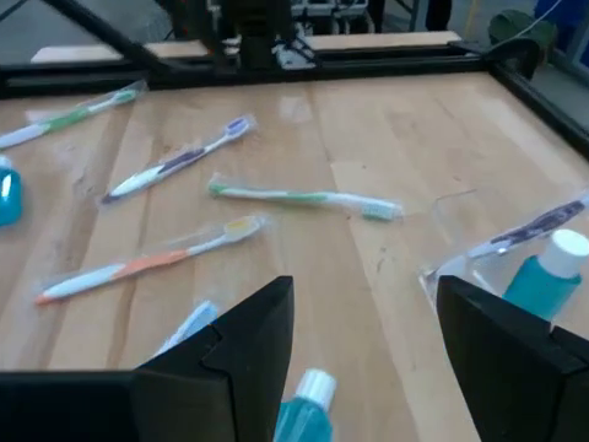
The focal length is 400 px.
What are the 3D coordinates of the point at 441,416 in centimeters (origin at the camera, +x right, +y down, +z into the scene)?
(9.3, 12.4, 24.2)

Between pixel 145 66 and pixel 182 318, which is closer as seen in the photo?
pixel 182 318

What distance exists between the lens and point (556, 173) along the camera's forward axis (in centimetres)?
41.8

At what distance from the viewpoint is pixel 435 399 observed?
25.0cm

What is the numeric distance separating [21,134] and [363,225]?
1.361 ft

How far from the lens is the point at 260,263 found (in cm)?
34.1

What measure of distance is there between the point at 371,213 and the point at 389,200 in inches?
1.27

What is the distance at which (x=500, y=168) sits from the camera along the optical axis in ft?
1.40

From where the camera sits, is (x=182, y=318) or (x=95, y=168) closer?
(x=182, y=318)

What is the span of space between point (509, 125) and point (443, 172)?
152mm

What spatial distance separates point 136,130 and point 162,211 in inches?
6.42

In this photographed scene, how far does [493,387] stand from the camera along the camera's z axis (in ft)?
0.24

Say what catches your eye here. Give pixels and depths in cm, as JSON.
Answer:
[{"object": "mid-table tube", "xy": [301, 405], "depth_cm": 23.3}]

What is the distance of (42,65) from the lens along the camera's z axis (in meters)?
0.59

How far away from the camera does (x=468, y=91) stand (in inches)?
22.23

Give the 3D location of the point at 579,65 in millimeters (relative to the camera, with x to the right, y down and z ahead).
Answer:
(1874, -1022, 2429)

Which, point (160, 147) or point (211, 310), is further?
point (160, 147)

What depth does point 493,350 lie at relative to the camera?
0.241 feet
